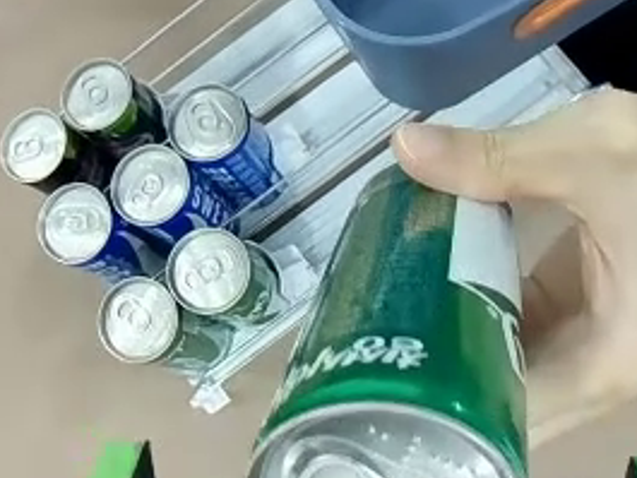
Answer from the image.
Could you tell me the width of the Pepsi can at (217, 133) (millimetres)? ~46 mm
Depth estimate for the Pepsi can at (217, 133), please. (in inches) ~20.7 in
